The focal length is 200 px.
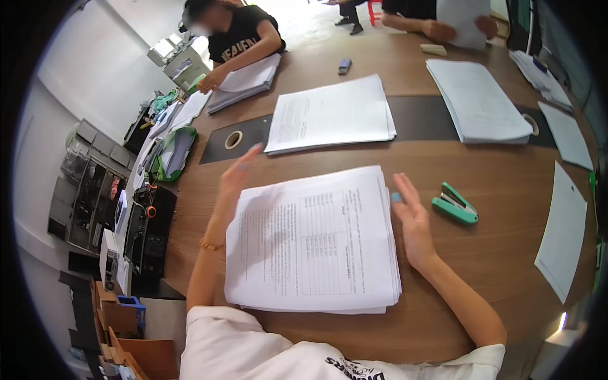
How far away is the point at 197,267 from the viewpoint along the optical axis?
29.0 centimetres

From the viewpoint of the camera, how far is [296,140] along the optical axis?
469 mm

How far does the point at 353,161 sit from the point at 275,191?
166mm

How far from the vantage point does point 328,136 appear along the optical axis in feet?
1.424

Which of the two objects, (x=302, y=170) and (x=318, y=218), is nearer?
(x=318, y=218)

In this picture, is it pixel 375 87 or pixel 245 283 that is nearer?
pixel 245 283

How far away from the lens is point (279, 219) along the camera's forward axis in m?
0.339

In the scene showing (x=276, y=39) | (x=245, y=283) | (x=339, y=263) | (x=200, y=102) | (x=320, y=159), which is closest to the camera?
(x=339, y=263)

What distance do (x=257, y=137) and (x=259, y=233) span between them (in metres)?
0.318

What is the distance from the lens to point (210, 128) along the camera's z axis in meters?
0.673

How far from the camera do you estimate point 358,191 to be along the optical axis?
0.308m

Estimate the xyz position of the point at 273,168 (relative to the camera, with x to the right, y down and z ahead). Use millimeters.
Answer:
(-91, -56, 453)

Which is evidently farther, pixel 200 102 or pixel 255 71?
pixel 200 102

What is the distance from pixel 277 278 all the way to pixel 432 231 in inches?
10.61

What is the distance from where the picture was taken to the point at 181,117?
0.843 m

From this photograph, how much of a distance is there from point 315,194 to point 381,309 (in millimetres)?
218

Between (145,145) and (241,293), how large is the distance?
147.9cm

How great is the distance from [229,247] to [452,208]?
424mm

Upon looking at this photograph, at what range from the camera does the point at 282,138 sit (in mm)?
488

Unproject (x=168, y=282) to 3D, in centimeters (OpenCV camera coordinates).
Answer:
(-45.9, 28.6, 45.0)

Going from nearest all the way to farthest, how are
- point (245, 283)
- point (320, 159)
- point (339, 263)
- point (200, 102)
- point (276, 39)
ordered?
point (339, 263) < point (245, 283) < point (320, 159) < point (276, 39) < point (200, 102)

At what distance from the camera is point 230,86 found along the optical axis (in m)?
0.669

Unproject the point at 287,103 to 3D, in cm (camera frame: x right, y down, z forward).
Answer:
(-7.1, -26.0, 52.5)
